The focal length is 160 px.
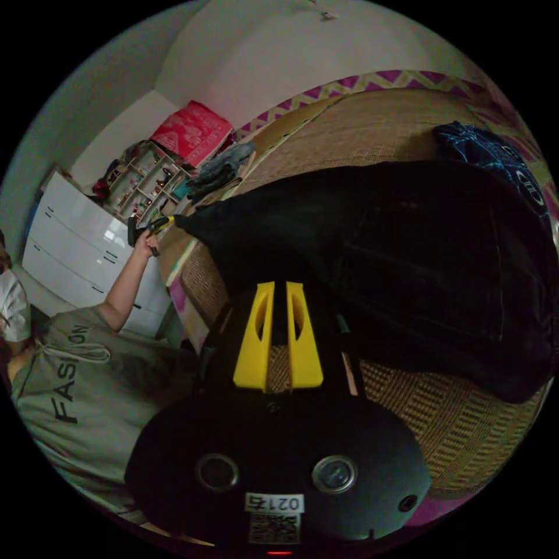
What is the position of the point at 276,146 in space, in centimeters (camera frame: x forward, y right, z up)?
(70.7, -3.1, 74.1)

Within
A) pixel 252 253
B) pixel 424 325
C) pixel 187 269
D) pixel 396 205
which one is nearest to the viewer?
pixel 424 325

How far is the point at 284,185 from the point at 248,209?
0.127m

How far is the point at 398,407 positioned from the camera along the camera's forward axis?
0.403 ft

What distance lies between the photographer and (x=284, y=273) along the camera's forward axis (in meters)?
0.263

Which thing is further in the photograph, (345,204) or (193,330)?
(193,330)

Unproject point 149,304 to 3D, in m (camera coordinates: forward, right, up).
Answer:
(2.125, -2.095, -0.304)

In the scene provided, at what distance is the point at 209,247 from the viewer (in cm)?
46.9

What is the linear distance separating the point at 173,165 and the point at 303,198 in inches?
122.75

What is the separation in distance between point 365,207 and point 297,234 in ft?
0.410

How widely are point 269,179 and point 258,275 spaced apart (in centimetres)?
41.8

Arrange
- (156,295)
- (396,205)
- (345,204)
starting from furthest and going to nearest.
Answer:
(156,295) → (345,204) → (396,205)

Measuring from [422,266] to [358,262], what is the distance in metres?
0.077

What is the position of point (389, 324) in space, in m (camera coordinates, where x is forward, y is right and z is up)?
(0.138, 0.104, -0.038)

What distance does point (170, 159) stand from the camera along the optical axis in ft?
6.313

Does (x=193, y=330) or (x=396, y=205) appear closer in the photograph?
(x=396, y=205)

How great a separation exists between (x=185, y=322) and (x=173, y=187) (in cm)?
296.3

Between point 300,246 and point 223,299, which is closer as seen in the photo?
point 300,246

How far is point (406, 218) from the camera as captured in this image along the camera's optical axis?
0.177m

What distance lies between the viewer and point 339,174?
295 mm

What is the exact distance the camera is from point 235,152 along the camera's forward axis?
0.609 meters

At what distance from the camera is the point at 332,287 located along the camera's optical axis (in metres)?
0.192

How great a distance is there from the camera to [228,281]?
348 mm
